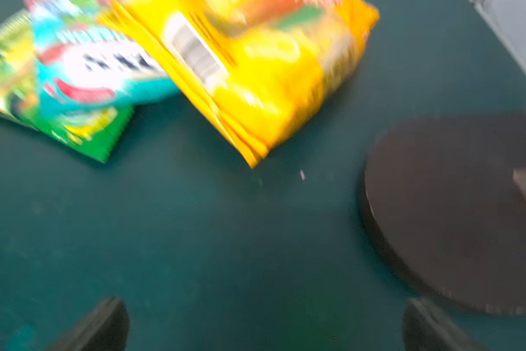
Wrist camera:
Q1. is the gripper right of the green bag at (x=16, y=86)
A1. Yes.

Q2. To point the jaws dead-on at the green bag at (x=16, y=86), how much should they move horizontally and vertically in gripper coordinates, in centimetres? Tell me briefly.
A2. You'd move 19.4cm left and 2.9cm up.

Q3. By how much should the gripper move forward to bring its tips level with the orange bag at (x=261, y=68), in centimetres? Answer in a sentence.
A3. Projected onto the approach axis, the distance from the fingertips to the orange bag at (x=261, y=68) comes to 12.6cm.

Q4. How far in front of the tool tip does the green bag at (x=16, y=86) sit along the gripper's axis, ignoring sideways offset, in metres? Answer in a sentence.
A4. The fingertips would draw level with the green bag at (x=16, y=86) after a forward move of 0.162m.

